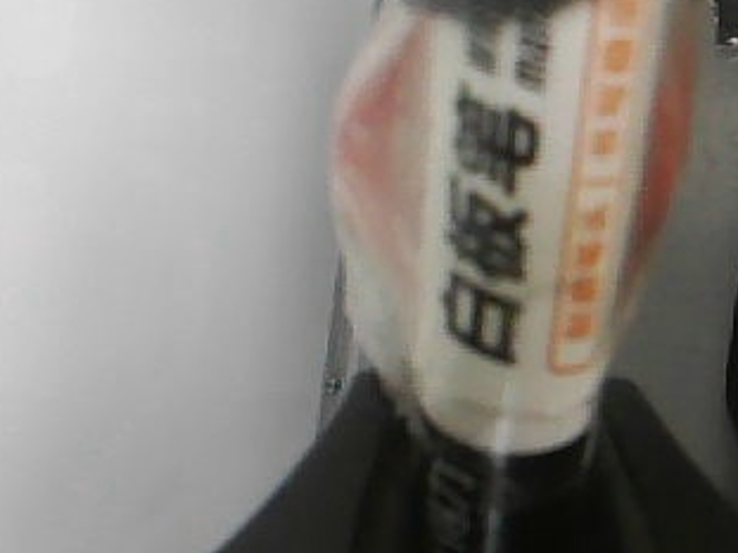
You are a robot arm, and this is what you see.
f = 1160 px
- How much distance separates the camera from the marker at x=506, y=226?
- About 0.088 m.
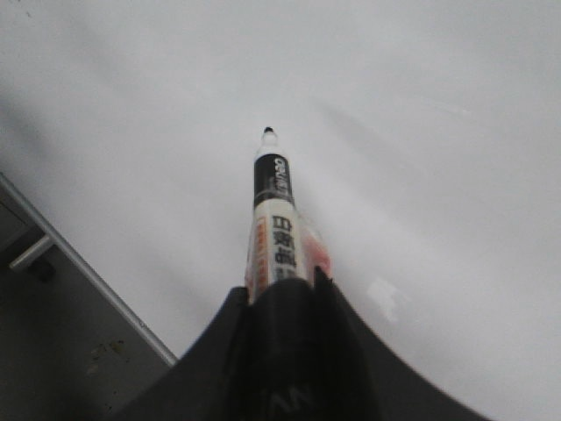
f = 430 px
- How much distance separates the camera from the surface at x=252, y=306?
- About 0.102 m.
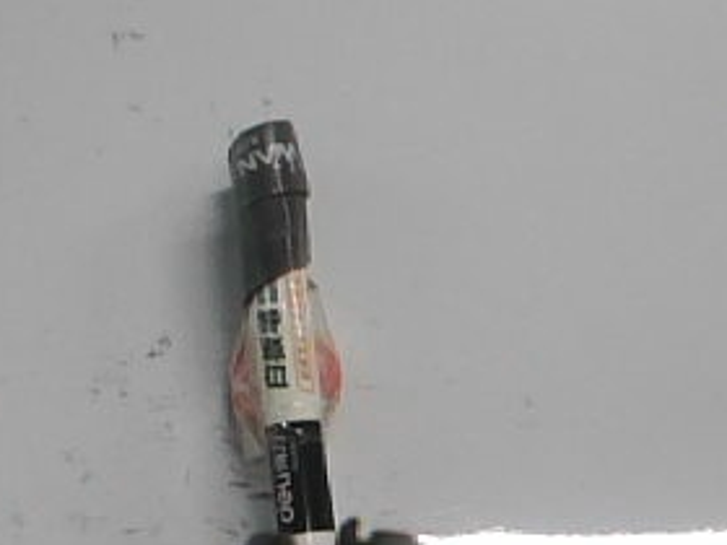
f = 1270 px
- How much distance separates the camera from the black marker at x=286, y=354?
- About 0.323 m.
